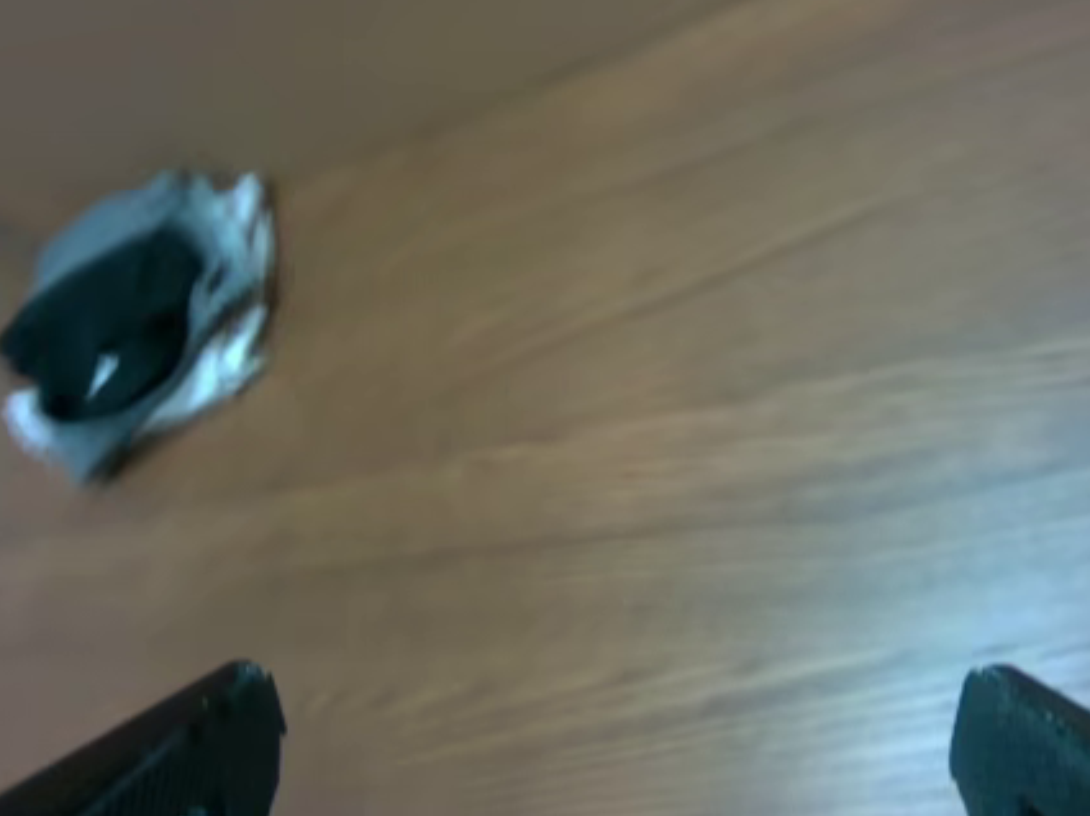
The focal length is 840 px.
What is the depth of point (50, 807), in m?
0.06
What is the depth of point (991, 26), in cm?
55.7
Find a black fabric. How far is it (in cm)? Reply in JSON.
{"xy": [114, 311], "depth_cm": 76.2}
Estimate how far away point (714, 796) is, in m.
0.43
